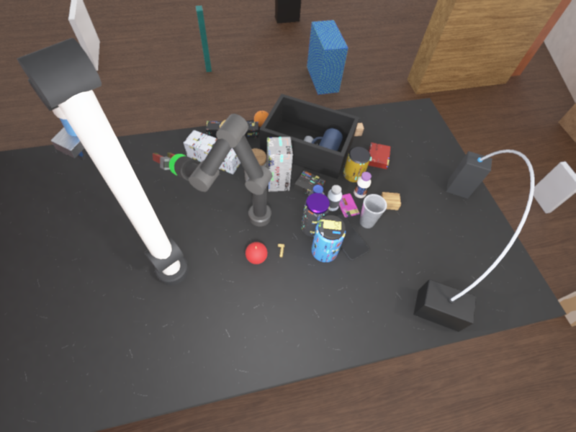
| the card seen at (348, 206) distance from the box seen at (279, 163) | 0.285 m |
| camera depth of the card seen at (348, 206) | 1.224 m |
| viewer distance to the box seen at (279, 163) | 1.118 m |
